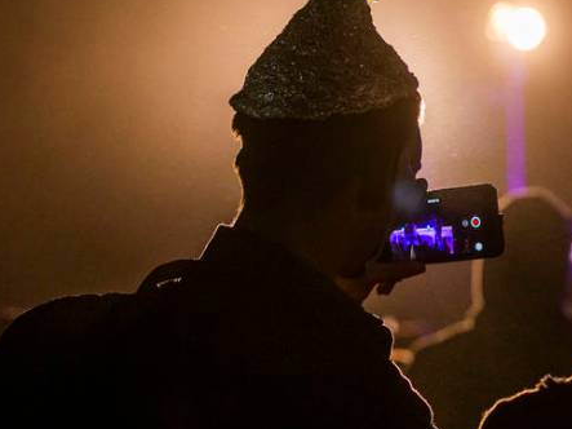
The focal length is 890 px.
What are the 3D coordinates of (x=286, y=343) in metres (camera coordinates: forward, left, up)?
(1.32, 0.00, -0.19)

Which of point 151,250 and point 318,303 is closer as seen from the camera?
point 318,303

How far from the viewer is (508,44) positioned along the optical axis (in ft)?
25.9

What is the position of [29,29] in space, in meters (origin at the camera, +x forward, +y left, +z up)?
(9.19, 2.59, 1.89)

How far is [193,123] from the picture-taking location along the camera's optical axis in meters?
9.68

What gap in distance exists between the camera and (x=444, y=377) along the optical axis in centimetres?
270

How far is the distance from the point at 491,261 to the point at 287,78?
4.73 ft

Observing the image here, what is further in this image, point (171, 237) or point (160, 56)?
point (171, 237)

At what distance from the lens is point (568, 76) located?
8152 millimetres

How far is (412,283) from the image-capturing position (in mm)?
9505

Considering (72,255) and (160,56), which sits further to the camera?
(72,255)

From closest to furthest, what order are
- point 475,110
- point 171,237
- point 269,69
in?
point 269,69, point 475,110, point 171,237

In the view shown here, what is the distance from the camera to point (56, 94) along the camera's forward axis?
9.82m

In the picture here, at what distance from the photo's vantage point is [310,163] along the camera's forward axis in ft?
4.77

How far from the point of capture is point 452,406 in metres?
2.67

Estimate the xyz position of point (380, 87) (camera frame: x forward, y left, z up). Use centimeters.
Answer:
(153, -16, 22)

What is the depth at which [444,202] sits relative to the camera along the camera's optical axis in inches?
84.4

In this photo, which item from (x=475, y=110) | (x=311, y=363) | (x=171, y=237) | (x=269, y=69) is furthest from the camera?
(x=171, y=237)

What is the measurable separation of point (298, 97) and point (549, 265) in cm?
153

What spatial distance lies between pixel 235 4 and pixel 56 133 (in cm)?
312

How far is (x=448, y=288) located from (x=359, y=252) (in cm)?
811

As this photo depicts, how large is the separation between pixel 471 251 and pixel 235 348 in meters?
0.94

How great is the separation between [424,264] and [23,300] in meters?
10.2
